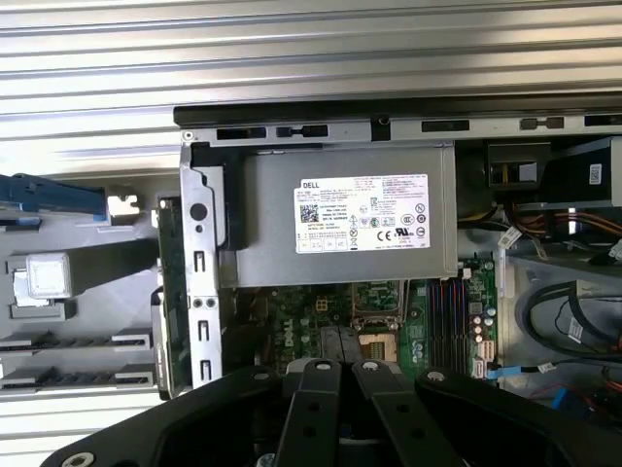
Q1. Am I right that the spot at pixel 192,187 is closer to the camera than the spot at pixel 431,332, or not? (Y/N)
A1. Y

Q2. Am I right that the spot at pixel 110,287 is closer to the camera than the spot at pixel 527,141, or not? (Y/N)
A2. N

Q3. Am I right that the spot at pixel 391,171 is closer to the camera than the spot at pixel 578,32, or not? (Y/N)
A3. Y

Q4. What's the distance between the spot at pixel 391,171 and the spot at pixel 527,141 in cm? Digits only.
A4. 8.0

